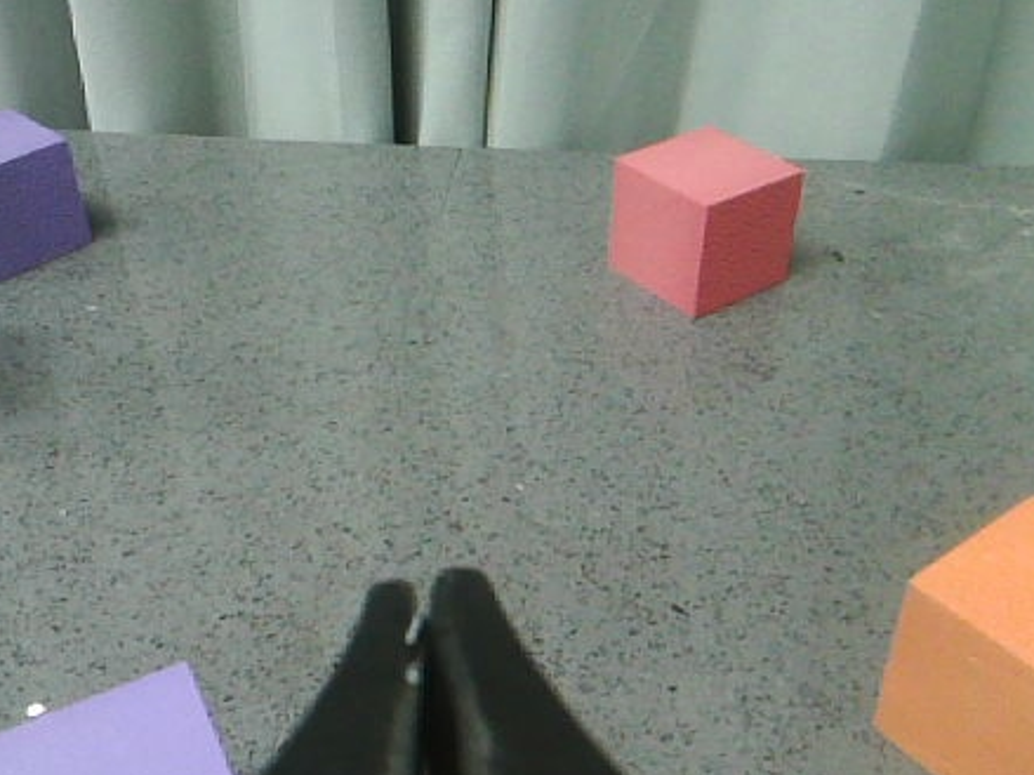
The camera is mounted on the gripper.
Is the width of the red cube at pixel (705, 203) shorter than 2 in?
No
To sit in the horizontal centre of the image, should the red cube at pixel (705, 203) move right or left?
Left
